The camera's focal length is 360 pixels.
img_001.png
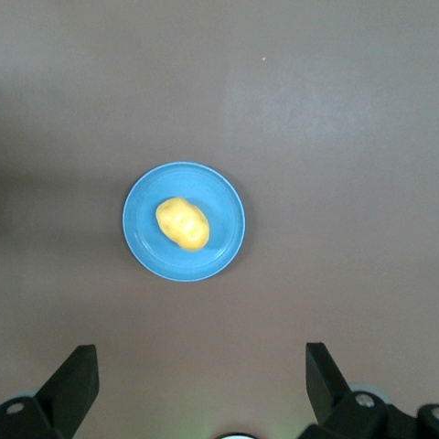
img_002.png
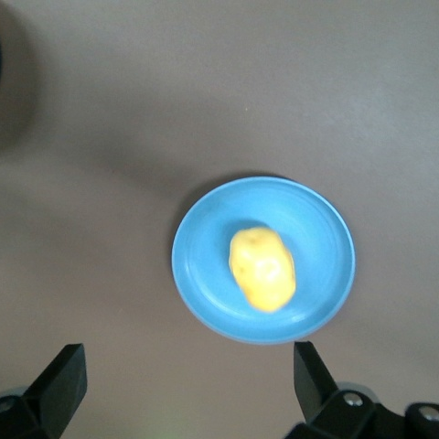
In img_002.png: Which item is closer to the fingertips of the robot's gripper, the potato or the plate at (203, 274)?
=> potato
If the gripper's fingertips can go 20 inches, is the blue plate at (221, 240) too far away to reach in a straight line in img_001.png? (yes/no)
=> No
